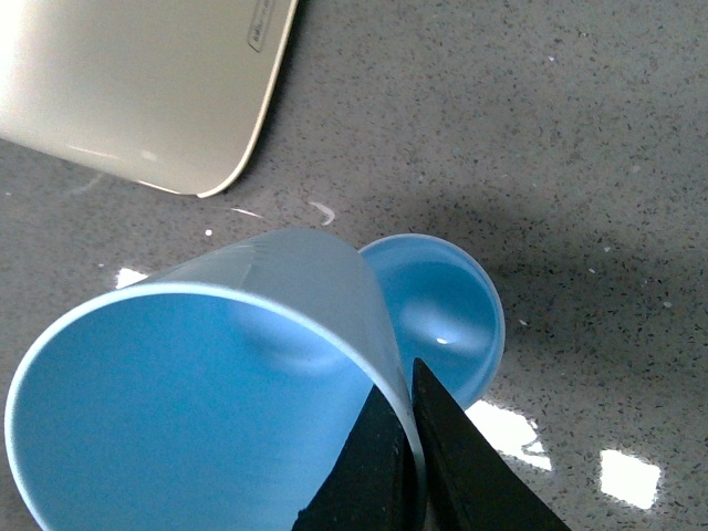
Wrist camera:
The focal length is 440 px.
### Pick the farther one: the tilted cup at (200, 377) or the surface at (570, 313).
The surface at (570, 313) is the more distant one.

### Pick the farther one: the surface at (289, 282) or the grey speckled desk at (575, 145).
The grey speckled desk at (575, 145) is the more distant one.

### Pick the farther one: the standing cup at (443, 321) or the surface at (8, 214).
The surface at (8, 214) is the more distant one.

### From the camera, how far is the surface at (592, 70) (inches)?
Looks like 9.2 in.

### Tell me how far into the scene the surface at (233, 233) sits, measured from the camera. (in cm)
Estimated at 32.0 cm.

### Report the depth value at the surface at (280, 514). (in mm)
It's 119 mm away.

